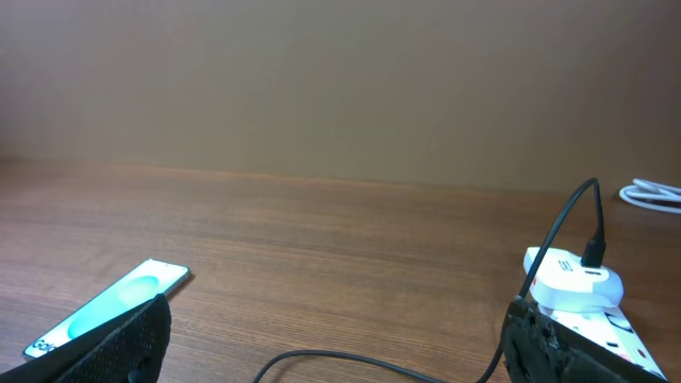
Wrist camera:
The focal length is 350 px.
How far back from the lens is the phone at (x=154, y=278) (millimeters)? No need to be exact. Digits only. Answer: 380
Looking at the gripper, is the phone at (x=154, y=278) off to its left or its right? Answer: left
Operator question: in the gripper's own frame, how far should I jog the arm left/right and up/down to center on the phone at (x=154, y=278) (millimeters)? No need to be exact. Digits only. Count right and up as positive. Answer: (-204, -175)
